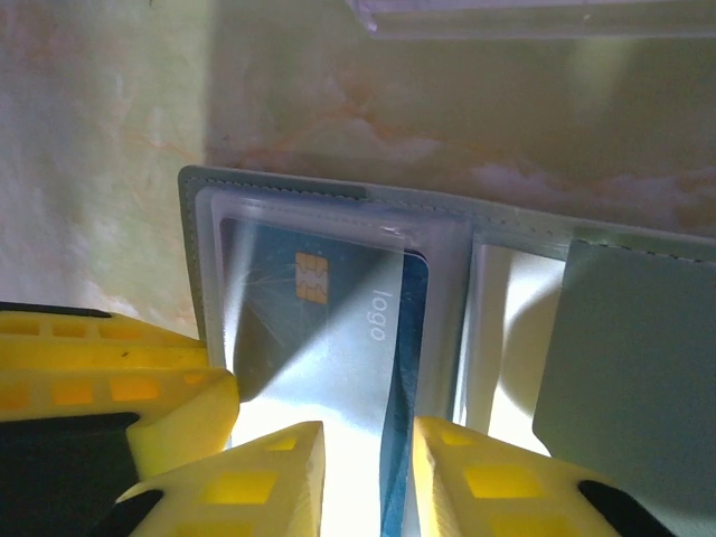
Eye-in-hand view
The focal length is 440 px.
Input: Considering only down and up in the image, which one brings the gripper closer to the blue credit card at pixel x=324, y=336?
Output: up
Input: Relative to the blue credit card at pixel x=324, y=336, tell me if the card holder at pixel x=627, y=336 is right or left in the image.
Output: right
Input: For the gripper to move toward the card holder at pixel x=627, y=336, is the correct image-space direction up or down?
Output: up
